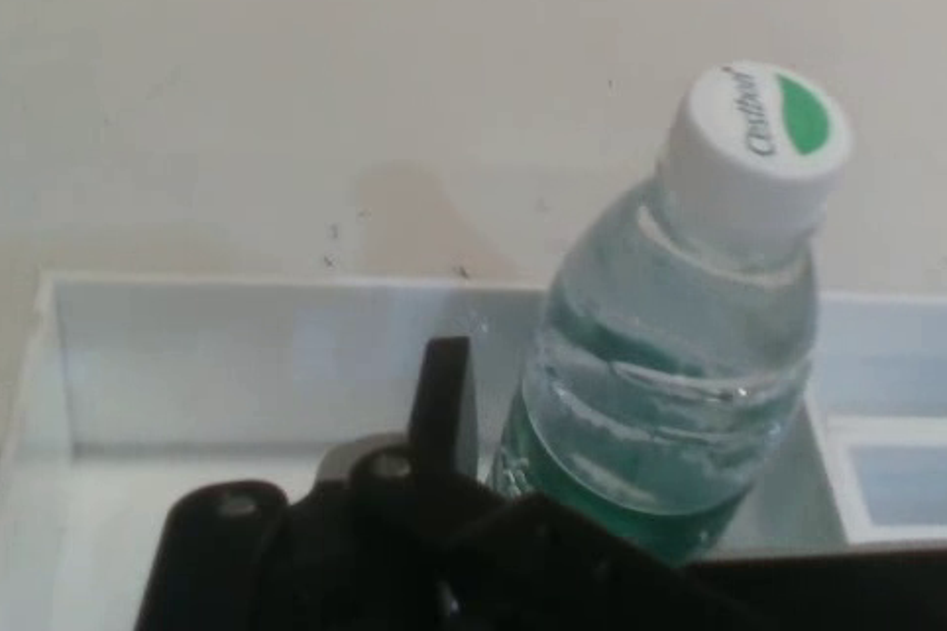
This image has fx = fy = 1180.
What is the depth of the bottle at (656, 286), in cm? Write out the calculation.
Real span: about 5.4 cm
Endpoints: (571, 250), (812, 352)
Span in the image = sqrt((812 - 571)^2 + (352 - 250)^2) = 262 px
Depth = focal length * real span / span in the image = 1180 * 5.4 / 262 = 24.3 cm
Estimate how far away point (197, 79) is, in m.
0.466
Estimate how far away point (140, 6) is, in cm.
49.0
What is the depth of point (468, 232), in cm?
43.5
